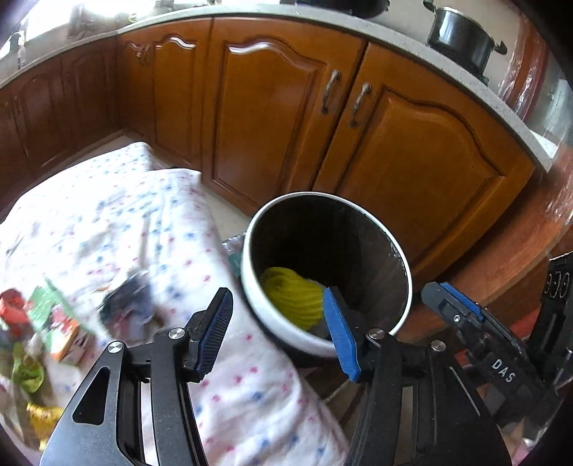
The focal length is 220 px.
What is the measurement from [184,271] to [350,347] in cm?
17.7

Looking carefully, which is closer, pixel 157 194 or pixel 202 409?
pixel 202 409

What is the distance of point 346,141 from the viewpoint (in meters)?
0.461

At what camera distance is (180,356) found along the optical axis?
0.066 m

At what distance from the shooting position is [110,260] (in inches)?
7.54

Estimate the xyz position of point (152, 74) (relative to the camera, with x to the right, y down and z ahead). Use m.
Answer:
(-0.542, -0.704, 0.661)

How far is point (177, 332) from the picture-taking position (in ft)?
0.246

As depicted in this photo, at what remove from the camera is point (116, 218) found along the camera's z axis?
22.4 cm

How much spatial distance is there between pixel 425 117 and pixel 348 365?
46.9 centimetres

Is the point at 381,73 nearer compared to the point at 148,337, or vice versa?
the point at 148,337

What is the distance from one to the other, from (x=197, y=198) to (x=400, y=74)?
0.440 meters

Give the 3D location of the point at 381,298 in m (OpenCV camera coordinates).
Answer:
(0.144, 0.086, 0.269)

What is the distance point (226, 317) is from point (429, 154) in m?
0.482

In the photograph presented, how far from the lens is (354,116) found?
0.411 metres

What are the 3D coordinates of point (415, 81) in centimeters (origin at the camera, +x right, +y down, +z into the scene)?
(27.1, -29.9, 28.4)

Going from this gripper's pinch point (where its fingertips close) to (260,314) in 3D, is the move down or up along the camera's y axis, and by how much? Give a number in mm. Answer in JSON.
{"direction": "down", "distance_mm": 34}

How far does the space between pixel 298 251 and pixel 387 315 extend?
165mm

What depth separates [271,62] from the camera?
0.425 metres

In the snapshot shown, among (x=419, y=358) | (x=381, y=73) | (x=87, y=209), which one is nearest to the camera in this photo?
(x=419, y=358)

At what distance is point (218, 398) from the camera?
14.2cm

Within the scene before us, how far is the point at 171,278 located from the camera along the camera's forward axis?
0.198m

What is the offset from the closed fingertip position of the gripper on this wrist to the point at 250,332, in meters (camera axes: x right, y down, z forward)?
(-0.022, 0.050, 0.051)

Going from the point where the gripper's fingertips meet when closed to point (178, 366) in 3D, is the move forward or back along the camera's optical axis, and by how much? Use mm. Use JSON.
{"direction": "back", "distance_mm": 70}

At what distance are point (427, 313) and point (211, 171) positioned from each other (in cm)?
92.5

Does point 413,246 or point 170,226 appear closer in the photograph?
point 170,226

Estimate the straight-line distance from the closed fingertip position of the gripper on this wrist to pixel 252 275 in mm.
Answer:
60

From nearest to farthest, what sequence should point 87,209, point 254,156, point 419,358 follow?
1. point 419,358
2. point 87,209
3. point 254,156
